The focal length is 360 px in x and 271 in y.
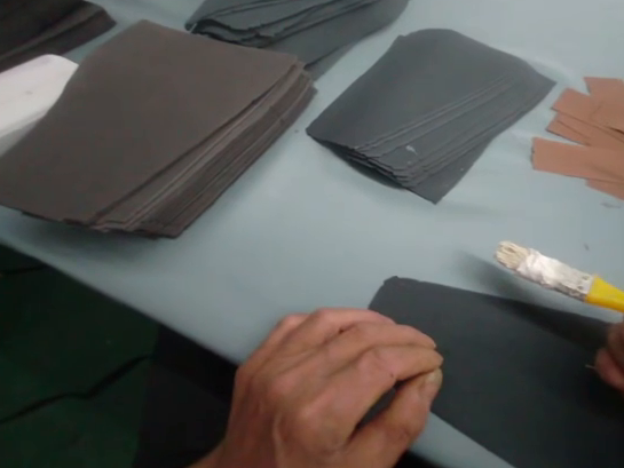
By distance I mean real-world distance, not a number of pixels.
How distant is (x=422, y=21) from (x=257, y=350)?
17.79 inches

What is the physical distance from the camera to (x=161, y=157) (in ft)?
0.816

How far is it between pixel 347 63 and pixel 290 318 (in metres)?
0.310

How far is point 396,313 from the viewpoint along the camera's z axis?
0.257 meters

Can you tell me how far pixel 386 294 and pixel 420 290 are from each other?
0.024 meters

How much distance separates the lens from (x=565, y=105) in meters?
0.301

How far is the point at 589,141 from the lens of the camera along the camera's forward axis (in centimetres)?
28.3

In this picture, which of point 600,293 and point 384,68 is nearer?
point 600,293

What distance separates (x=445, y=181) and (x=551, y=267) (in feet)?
0.381

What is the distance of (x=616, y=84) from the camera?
0.306 m

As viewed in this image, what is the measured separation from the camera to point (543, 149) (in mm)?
284

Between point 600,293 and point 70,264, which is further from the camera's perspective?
point 70,264

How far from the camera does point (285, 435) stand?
0.188 meters

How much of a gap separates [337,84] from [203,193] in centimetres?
18.6

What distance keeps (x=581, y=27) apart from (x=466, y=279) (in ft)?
1.507

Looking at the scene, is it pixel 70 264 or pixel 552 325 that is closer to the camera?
pixel 552 325

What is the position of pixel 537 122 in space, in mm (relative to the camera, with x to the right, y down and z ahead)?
(214, -140, 294)

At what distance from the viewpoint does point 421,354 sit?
0.693ft

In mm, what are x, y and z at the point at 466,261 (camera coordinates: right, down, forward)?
(112, 27, 256)

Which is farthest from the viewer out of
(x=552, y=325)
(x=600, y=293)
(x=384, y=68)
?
(x=384, y=68)

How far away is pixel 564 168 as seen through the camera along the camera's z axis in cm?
27.6

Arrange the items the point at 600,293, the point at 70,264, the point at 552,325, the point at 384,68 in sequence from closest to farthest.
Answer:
the point at 600,293
the point at 552,325
the point at 70,264
the point at 384,68

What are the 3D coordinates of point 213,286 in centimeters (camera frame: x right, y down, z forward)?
(-6.1, 4.2, 27.1)
